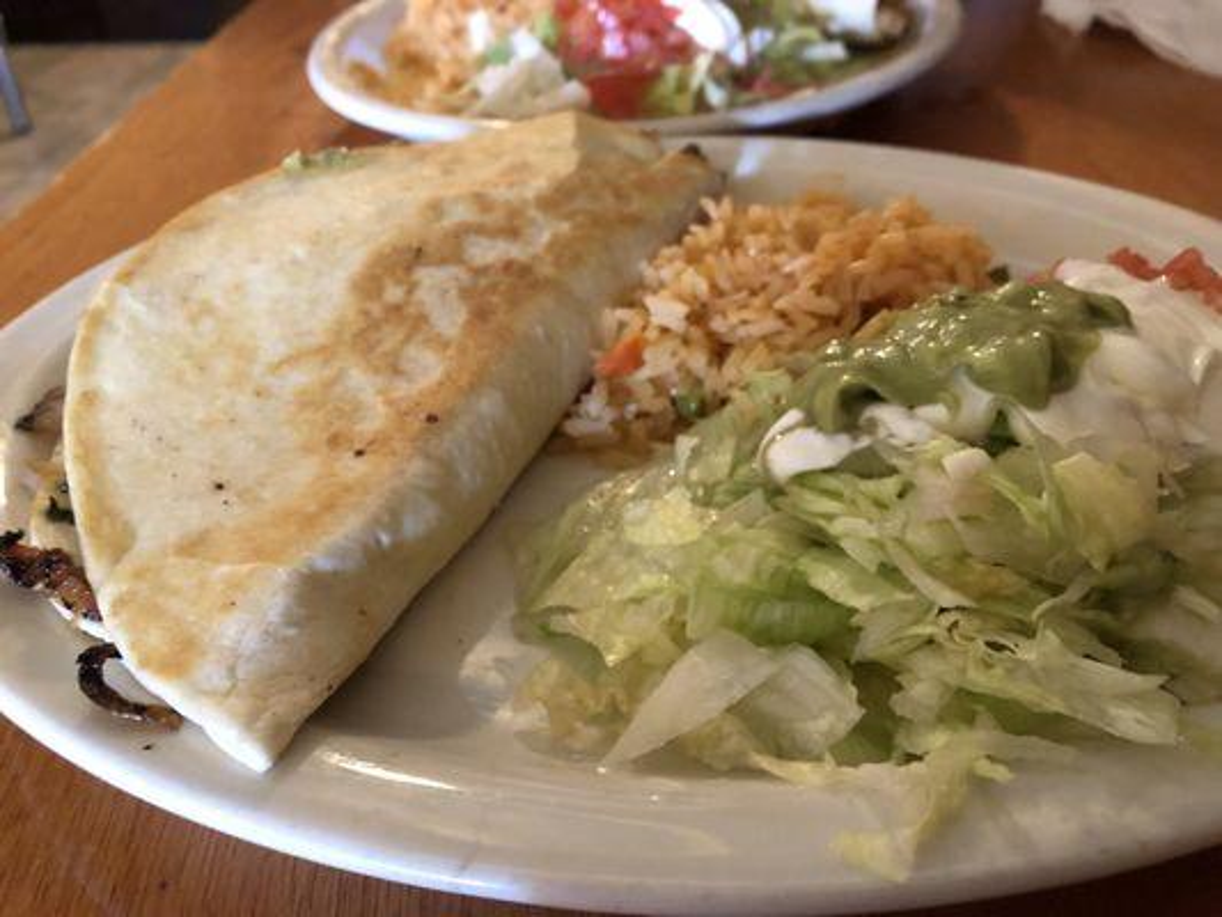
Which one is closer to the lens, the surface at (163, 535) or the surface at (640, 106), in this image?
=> the surface at (163, 535)
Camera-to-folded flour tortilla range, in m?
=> 0.440 m
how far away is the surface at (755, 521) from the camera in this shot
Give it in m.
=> 0.404 m
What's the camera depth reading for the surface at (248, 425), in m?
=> 0.431 m
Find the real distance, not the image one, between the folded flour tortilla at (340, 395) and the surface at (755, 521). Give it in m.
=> 0.112 m
